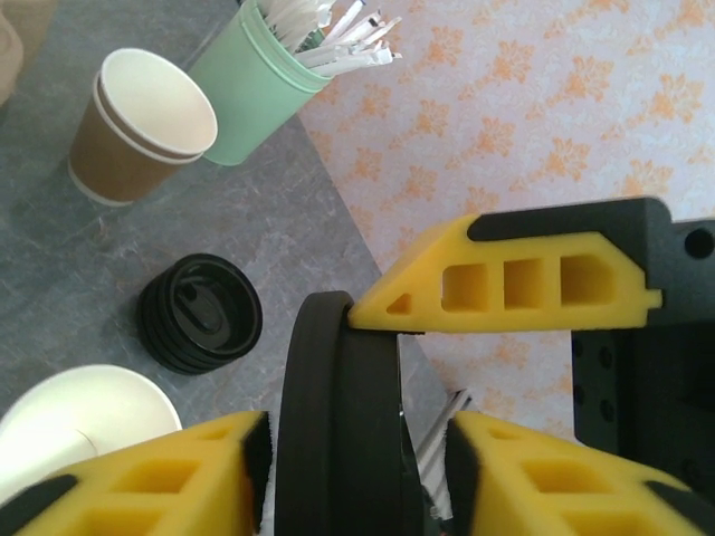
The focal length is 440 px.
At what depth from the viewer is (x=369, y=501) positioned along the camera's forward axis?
0.08 meters

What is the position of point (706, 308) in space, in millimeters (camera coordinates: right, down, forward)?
(71, 8, 87)

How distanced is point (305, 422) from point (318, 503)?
13 millimetres

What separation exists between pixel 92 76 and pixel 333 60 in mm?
230

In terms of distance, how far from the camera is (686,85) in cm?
48.0

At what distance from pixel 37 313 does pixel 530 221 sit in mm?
329

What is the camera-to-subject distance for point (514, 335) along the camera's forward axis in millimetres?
640

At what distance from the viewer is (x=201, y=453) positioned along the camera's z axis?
70 mm

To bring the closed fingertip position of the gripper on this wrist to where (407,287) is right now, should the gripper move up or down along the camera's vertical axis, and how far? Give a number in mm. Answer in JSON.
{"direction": "up", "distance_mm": 31}

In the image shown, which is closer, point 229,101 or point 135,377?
point 135,377

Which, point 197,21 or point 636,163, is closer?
point 636,163

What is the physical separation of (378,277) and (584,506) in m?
0.59

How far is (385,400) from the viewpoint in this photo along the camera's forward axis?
0.09 m

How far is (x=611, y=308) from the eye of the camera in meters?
0.09

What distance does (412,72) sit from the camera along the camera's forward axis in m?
0.63

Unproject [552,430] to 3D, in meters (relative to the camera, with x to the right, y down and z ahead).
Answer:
(0.295, 0.238, 0.643)

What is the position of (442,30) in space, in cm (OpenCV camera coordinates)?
(12.3, -32.3, 59.2)

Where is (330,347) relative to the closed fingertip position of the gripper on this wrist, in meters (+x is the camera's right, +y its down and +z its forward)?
(-0.006, -0.019, -0.007)

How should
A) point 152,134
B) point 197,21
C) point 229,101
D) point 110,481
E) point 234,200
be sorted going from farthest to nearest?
point 197,21 → point 234,200 → point 229,101 → point 152,134 → point 110,481

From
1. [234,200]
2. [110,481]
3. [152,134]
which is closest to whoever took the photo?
[110,481]

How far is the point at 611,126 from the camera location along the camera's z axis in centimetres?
52.3

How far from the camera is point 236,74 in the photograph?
40.9 cm

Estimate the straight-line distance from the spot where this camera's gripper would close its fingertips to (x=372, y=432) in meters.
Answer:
0.01

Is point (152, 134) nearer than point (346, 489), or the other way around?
point (346, 489)

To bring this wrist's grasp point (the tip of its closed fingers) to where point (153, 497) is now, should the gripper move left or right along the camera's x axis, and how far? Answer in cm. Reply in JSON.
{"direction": "left", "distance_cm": 2.8}

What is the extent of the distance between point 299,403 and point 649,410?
0.10 metres

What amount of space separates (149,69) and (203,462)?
1.105ft
